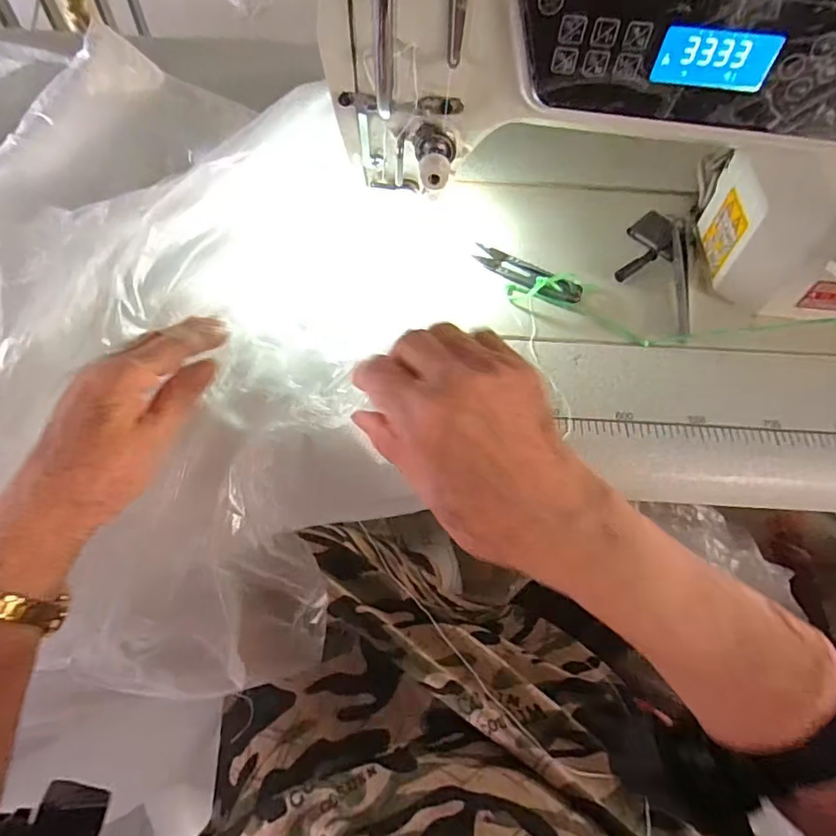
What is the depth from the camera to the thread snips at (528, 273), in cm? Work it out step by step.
Opposite edges: (474, 255), (581, 299)
Actual span across the view ≈ 9.1 cm
Apparent span = sqrt((581 - 474)^2 + (299 - 255)^2) = 116 px
Focal length ≈ 550 px
Distance from the camera = focal length * actual span / apparent span = 550 * 9.1 / 116 = 43.1 cm
